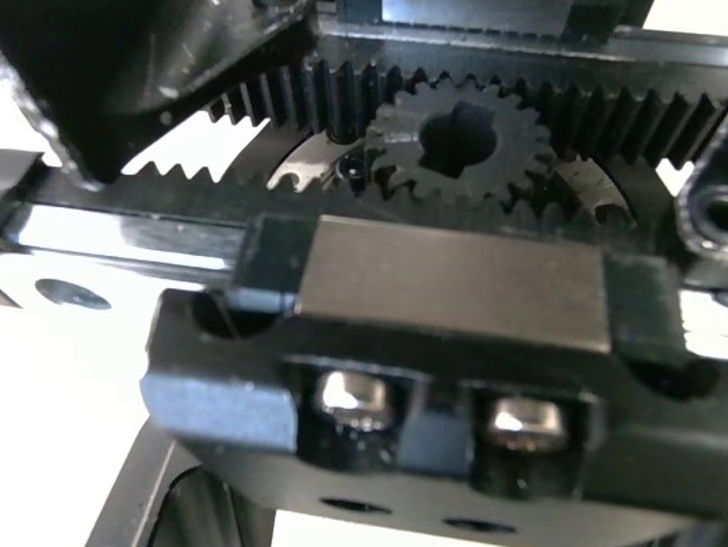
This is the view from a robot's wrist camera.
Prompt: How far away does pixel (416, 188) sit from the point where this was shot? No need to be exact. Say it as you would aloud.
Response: Sixty-five millimetres.

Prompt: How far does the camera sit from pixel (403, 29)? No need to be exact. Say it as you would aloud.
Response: Seventy-four millimetres.

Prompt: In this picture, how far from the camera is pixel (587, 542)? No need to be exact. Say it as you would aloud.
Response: Sixty-eight millimetres.

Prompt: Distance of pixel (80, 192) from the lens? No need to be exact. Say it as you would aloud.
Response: Sixty-four millimetres.

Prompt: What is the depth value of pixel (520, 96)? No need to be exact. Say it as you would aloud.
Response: Sixty-nine millimetres.

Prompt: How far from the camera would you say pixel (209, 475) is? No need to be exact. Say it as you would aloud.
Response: Sixty-nine millimetres.

